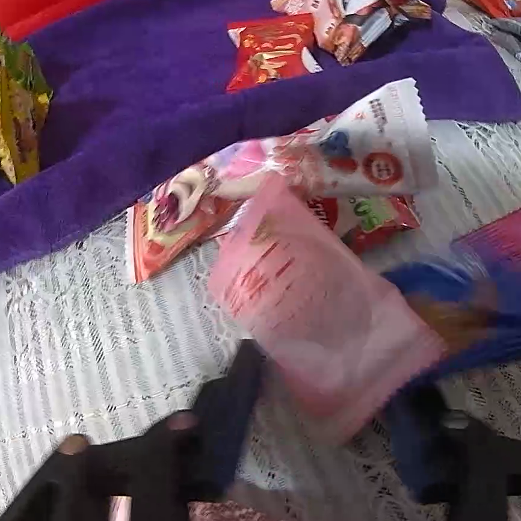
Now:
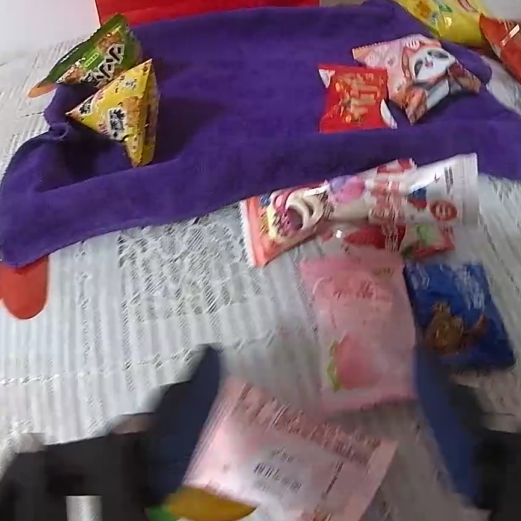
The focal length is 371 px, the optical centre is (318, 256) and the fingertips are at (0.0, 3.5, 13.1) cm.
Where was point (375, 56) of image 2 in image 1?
[296, 2]
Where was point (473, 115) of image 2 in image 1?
[425, 47]
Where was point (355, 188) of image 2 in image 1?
[252, 155]
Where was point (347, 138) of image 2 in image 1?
[248, 98]
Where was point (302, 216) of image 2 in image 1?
[180, 199]
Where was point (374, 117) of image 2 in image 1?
[294, 69]
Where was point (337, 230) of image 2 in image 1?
[235, 217]
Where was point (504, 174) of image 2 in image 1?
[478, 116]
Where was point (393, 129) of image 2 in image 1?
[313, 75]
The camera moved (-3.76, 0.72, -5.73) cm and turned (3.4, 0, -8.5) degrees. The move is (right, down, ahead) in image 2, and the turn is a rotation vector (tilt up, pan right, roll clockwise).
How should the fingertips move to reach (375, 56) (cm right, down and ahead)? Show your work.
In image 1: (296, 2)
Lens distortion: too large to triangulate
Depth ≈ 27.6 cm
Right of the camera ≈ 4.8 cm
Down from the camera ≈ -16.8 cm
Offset = (right, down, depth) − fingertips = (4.8, -16.8, 27.6) − (0.0, 3.5, 13.1) = (4.8, -20.3, 14.5) cm
If I closed now, would that point be between the fingertips? no
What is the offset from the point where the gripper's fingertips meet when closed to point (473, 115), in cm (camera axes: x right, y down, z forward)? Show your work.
In image 1: (425, 47)
Lens distortion: too large to triangulate
Depth ≈ 25.3 cm
Right of the camera ≈ 12.0 cm
Down from the camera ≈ -10.9 cm
Offset = (right, down, depth) − fingertips = (12.0, -10.9, 25.3) − (0.0, 3.5, 13.1) = (12.0, -14.4, 12.2) cm
If I closed now, would that point be between the fingertips? no
